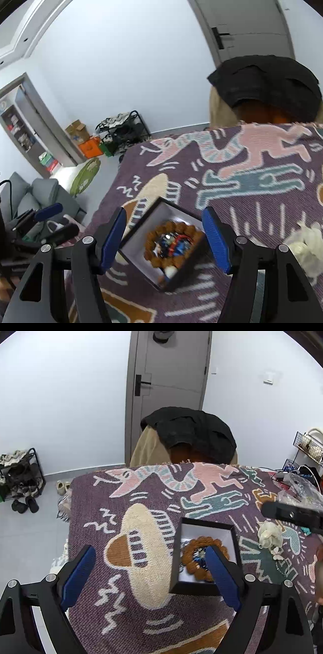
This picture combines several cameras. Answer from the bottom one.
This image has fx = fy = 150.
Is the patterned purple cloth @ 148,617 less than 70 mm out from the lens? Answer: No.
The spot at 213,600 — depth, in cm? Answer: 19.4
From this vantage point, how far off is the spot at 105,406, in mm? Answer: 1268
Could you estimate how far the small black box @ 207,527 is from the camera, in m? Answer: 0.261
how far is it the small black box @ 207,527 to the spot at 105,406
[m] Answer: 1.500
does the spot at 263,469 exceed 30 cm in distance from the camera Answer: Yes.
